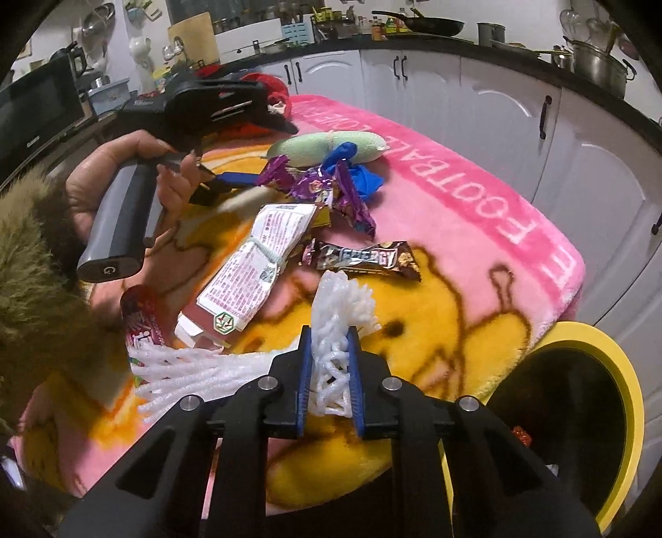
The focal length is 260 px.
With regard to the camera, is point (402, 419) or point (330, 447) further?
point (330, 447)

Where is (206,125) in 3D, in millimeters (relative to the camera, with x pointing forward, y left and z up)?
(165, 100, 120)

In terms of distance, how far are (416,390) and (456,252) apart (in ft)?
0.43

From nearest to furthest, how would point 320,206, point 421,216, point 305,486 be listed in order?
point 305,486 < point 320,206 < point 421,216

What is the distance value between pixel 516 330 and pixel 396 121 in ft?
4.32

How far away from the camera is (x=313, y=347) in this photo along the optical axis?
11.1cm

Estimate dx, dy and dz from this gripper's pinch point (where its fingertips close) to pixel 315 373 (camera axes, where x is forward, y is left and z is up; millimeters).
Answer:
(-23, 7, -8)

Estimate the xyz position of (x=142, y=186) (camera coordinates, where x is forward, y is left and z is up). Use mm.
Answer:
(123, 119, 55)

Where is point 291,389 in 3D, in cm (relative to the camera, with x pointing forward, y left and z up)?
(7.7, 1.2, -3.9)

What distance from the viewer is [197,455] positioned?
48mm

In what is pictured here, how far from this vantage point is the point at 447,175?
0.796 feet

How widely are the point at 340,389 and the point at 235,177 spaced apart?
243 mm

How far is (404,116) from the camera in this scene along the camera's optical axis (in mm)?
1045

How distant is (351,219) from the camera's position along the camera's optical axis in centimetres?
18.7

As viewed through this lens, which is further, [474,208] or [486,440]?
[474,208]

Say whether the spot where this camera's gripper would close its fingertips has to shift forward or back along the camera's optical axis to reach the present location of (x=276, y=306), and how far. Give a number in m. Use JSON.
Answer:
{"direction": "forward", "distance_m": 0.035}

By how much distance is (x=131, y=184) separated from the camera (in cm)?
11.8

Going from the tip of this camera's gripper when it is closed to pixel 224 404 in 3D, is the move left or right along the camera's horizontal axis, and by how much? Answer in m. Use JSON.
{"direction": "left", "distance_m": 0.035}

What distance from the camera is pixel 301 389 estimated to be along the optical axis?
7.7cm

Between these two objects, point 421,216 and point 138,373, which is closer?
point 138,373

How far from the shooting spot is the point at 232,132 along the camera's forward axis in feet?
1.30

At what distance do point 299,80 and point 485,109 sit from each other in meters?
1.03

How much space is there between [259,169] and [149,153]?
6.91 inches

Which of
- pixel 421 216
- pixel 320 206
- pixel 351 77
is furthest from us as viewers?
pixel 351 77

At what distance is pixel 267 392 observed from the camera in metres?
0.07

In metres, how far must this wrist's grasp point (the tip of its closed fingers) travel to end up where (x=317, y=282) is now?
0.05

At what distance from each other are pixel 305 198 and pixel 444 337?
0.446 feet
